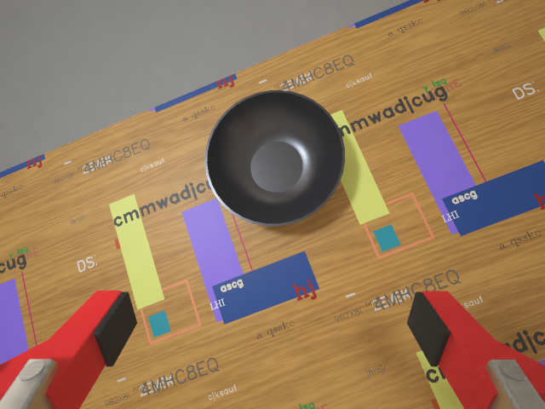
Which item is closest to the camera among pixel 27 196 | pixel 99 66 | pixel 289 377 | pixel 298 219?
pixel 298 219

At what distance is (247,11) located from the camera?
1117mm

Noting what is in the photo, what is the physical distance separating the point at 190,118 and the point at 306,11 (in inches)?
38.81

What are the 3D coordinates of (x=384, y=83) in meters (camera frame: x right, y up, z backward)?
(0.156, 0.169, -0.374)

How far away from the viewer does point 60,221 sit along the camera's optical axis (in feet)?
1.302

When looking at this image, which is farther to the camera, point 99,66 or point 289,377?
point 99,66

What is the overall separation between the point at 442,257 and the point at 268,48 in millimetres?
1047

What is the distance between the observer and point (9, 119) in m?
1.166

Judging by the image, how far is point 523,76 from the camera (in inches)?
13.99

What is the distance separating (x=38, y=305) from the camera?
382 millimetres

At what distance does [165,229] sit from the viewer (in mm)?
378

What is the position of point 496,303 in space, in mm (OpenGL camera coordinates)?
(267, -119, -321)

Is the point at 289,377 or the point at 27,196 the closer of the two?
the point at 289,377

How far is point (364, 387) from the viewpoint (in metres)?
0.323

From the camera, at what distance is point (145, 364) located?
0.354 meters

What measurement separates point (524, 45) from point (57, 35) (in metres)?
1.643

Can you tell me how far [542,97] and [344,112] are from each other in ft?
0.825
